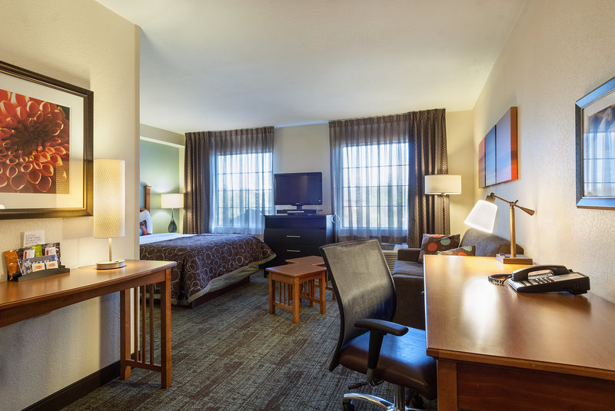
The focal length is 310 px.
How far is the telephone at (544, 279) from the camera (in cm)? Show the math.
Edge pixels: (507, 280), (590, 282)
Actual span across the view ≈ 34.0 cm
Span in the image = √((590 - 507)² + (282 - 280)²) = 83 px
Distance from the camera = focal length · actual span / span in the image = 310 · 34.0 / 83 = 127.0 cm
